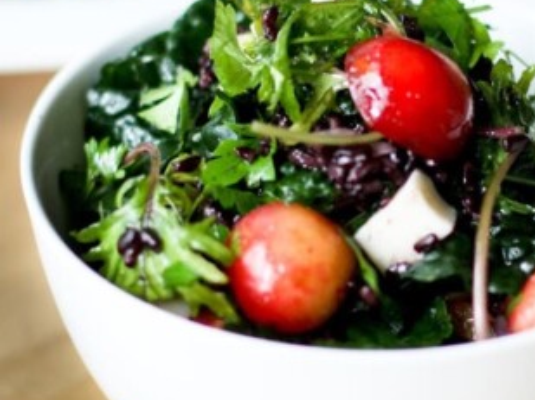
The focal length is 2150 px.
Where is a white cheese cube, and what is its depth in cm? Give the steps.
Location: (406, 222)
Endpoints: (367, 255), (438, 194)
Span in pixels = √((438 − 367)² + (255 − 194)²) = 94 px
Physical span ≈ 1.7 cm
Distance = focal length × physical span ÷ span in pixels = 2150 × 1.7 ÷ 94 = 38.9 cm
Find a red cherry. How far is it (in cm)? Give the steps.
Location: (290, 267)
Endpoints: (272, 203), (307, 331)
Span in pixels = √((307 − 272)² + (331 − 203)²) = 133 px
Physical span ≈ 2.4 cm
Distance = focal length × physical span ÷ span in pixels = 2150 × 2.4 ÷ 133 = 38.8 cm
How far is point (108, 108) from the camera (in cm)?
44.4
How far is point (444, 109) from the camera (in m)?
0.395
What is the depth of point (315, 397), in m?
0.373
